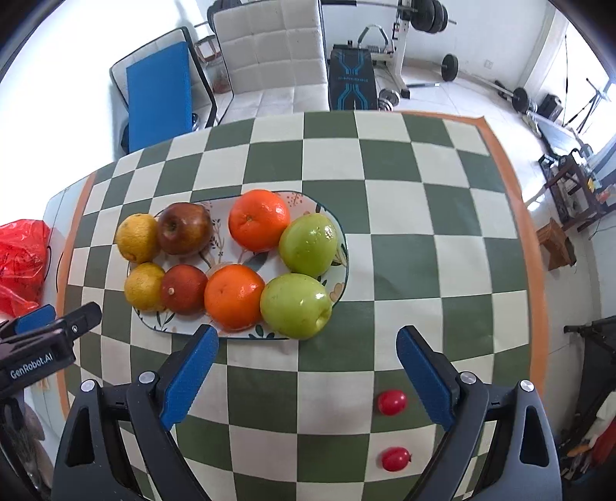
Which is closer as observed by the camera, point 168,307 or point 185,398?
point 185,398

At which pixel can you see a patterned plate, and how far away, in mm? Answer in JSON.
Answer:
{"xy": [180, 326], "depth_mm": 224}

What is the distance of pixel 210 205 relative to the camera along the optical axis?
258mm

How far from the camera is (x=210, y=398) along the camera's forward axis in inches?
8.67

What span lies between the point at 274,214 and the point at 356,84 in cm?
135.1

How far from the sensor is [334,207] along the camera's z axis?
269 millimetres

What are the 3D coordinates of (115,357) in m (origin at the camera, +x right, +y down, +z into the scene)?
(-0.277, 0.140, 0.240)

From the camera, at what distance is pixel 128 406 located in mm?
51

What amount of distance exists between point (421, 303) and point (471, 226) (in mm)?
125

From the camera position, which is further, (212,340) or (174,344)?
(174,344)

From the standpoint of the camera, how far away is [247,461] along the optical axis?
195mm

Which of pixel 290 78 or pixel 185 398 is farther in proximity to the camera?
pixel 290 78

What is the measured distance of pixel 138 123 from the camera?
0.619 meters

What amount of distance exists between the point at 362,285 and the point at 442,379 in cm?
17.4

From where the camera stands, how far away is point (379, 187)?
0.890 ft

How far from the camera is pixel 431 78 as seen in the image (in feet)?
4.361

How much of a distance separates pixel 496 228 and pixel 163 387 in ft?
1.204

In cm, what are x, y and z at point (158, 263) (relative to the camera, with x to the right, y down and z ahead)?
(-17.1, 0.2, 23.7)

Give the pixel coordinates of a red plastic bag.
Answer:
(21, 262)

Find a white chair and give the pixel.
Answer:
(269, 58)
